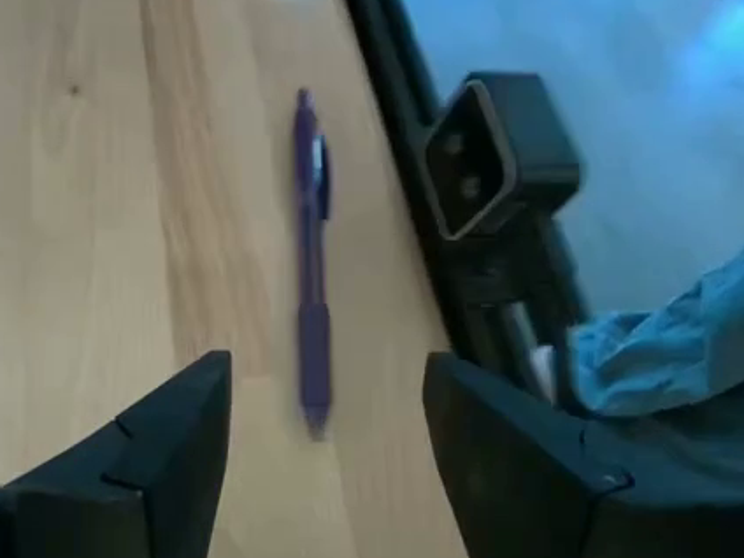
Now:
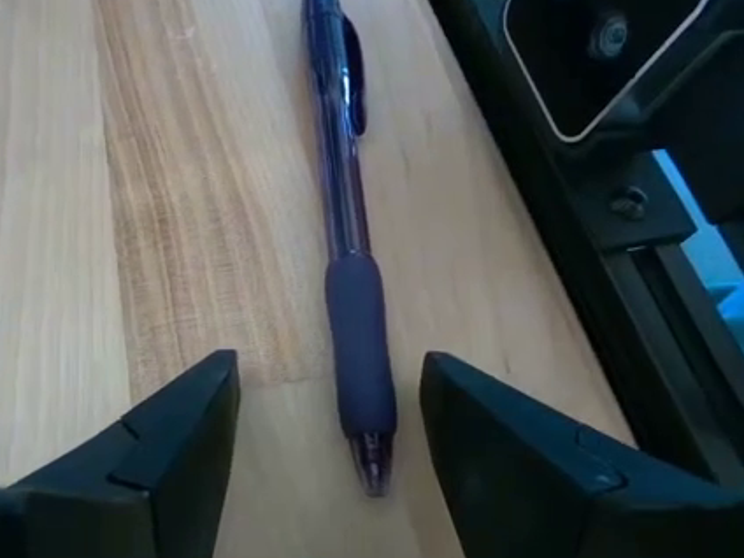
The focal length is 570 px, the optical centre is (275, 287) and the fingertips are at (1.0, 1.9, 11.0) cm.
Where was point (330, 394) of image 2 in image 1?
[295, 386]
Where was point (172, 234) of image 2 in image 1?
[203, 278]
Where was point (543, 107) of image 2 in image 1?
[440, 213]
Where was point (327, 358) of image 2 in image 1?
[295, 365]
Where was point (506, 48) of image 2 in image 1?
[423, 168]
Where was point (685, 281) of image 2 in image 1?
[512, 327]
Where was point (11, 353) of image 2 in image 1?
[102, 356]
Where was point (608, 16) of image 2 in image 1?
[470, 174]
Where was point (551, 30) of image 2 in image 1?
[444, 171]
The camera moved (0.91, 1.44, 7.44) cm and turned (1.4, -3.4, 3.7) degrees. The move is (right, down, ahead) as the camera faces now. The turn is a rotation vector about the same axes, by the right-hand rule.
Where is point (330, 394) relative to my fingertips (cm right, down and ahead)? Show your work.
Same point in image 1: (295, 386)
Lens distortion: small
With the camera's turn undone = (295, 386) rotated by (-1.4, 3.4, -3.7) degrees = (336, 398)
Parallax in x = 336 - 330 = 6 px, too small to triangulate
Estimated depth ≈ 11.0 cm
Right of the camera = (x - centre x) · depth / focal length = (330 - 275) · 11.0 / 570 = 1.1 cm
Down from the camera = (y - centre y) · depth / focal length = (394 - 287) · 11.0 / 570 = 2.1 cm
Offset = (right, down, depth) - fingertips = (1.1, 2.1, 11.0) - (1.0, 1.9, 11.0) = (0.1, 0.2, 0.0) cm
Between the fingers? yes
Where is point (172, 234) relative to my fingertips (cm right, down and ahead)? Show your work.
Same point in image 1: (203, 278)
Lens distortion: small
With the camera's turn undone = (203, 278) rotated by (-1.4, 3.4, -3.7) degrees = (237, 295)
Parallax in x = 237 - 172 = 65 px
Pixels from centre = 237 - 275 = -38 px
Depth = (focal length · move right - pixels from centre · move ahead) / parallax = (570 · 0.91 - (-38) · 7.44) / 65 = (518.7 - (-282.72)) / 65 = 801.42 / 65 = 12.3 cm
Right of the camera = (x - centre x) · depth / focal length = (172 - 275) · 12.3 / 570 = -2.2 cm
Down from the camera = (y - centre y) · depth / focal length = (234 - 287) · 12.3 / 570 = -1.1 cm
Offset = (right, down, depth) - fingertips = (-2.2, -1.1, 12.3) - (1.0, 1.9, 11.0) = (-3.2, -3.0, 1.3) cm
Between the fingers? no
